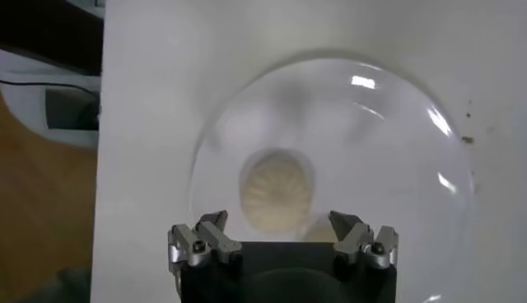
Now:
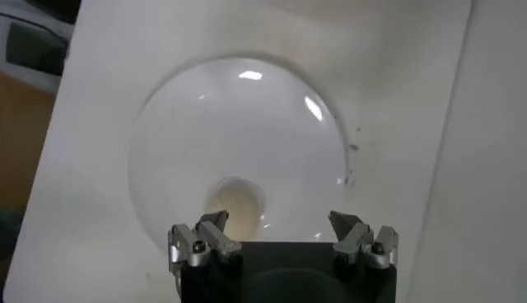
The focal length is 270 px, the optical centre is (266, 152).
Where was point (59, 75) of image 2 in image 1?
[96, 129]
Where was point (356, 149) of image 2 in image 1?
[471, 142]
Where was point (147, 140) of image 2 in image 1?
[210, 189]
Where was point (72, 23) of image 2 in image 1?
[99, 74]
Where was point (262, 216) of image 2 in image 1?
hidden
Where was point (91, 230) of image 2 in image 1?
out of view
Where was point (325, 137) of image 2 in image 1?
[429, 137]
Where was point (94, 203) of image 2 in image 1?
[163, 277]
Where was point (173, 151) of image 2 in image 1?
[242, 196]
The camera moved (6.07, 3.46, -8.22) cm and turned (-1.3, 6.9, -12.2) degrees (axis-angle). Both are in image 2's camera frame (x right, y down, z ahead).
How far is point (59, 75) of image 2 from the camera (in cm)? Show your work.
Same point in image 1: (96, 129)
Lens distortion: small
Corrected for the turn = (96, 129) rotated by (1.3, -6.9, 12.2) degrees = (57, 78)
Disparity in y = 78 − 75 = 3 px, too small to triangulate
Depth by eye ≈ 84.5 cm
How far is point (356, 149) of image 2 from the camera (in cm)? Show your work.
Same point in image 1: (471, 142)
Lens distortion: small
Corrected for the turn = (471, 142) rotated by (1.3, -6.9, 12.2) degrees = (422, 174)
Disparity in x = 422 − 356 = 66 px
Pixels from centre = 422 − 266 = 156 px
Depth = (focal length × move right − pixels from centre × move ahead) / disparity = (270 × 6.07 − 156 × (-8.22)) / 66 = (1638.9 − (-1282.32)) / 66 = 2921.22 / 66 = 44.3 cm
